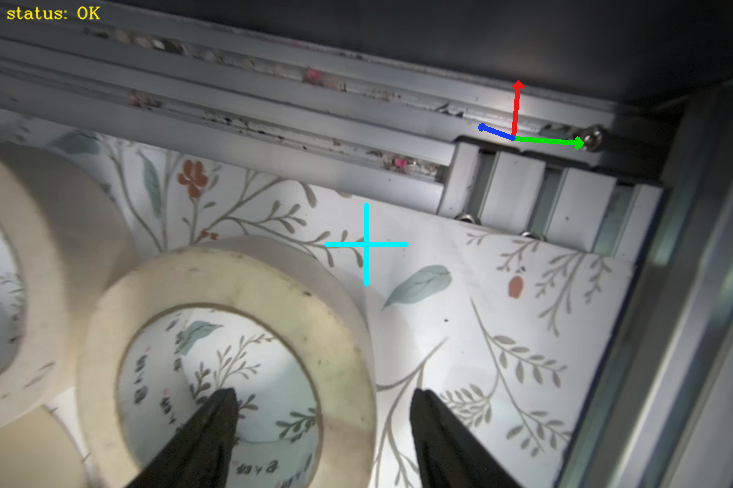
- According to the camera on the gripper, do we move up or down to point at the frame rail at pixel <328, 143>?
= up
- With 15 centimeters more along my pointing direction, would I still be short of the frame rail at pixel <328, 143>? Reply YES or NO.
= NO
